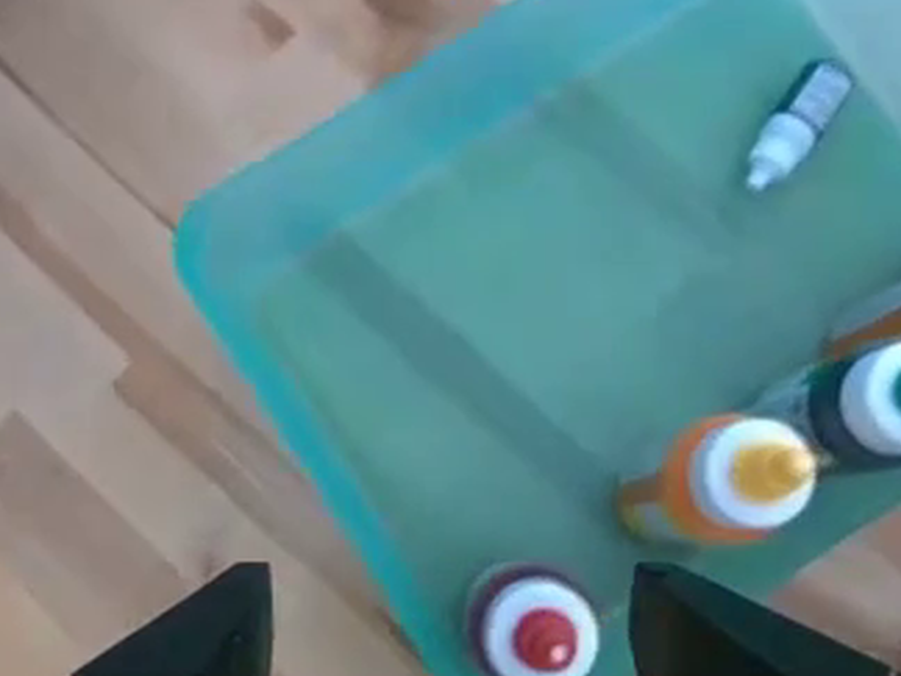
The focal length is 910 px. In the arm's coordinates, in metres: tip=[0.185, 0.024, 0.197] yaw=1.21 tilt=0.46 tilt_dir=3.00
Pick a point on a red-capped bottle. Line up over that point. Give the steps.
Red-capped bottle: at (543, 630)
Going straight down, the gripper lands at: (481, 561)
Error right in the picture ≈ 0.016 m
Error up in the picture ≈ -0.013 m
Picture right, in the arm's axes = (cos(yaw), sin(yaw)) = (cos(1.21), sin(1.21)) = (0.353, 0.936)
Picture up, in the arm's axes = (-sin(yaw), cos(yaw)) = (-0.936, 0.353)
Move = error right × picture right + error up × picture up = 0.016 × (0.353, 0.936) + (-0.013) × (-0.936, 0.353) = (0.018, 0.010) m
Target = tip + move = (0.185, 0.024) + (0.018, 0.010) = (0.203, 0.034) m
Distance to move = √(0.018² + 0.010²) = 0.021 m
Lined up to begin with (within 0.02 m)? 0.021 ≥ 0.02, so no
